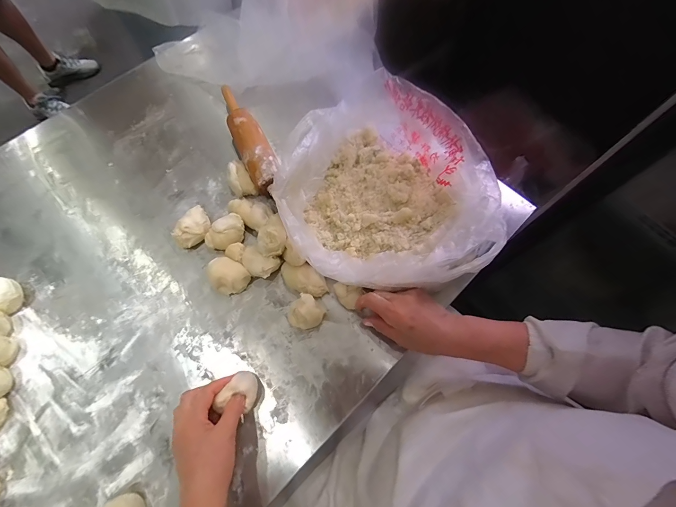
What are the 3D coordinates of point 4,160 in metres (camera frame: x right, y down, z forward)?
(-0.627, -0.176, 0.588)

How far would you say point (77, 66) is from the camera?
1.672 meters

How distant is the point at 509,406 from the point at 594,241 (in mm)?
629

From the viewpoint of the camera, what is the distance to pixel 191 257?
0.513 meters

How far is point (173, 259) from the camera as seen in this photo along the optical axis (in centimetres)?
51.2

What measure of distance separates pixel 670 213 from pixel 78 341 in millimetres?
1051

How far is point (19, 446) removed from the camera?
1.365ft

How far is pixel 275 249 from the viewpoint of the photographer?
1.528 ft

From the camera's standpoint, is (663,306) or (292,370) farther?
(663,306)

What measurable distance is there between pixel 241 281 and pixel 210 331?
8.8 centimetres

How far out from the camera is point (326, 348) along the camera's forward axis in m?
0.462

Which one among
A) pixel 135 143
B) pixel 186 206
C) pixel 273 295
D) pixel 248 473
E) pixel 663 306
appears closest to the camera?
pixel 248 473

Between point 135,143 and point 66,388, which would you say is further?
point 135,143

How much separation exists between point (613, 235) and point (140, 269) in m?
0.984

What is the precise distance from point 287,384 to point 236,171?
0.353 metres

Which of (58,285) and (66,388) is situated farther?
(58,285)

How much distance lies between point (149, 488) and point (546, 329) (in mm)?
530

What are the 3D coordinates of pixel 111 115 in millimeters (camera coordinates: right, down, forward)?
(-460, -281, 635)

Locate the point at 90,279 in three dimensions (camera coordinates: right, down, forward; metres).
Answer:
(-0.394, 0.041, 0.498)

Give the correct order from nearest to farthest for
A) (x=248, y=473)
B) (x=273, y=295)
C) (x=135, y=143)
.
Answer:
(x=248, y=473) → (x=273, y=295) → (x=135, y=143)

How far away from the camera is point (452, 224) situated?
0.433 m

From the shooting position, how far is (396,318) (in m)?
0.404

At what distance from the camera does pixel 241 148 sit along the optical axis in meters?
0.544
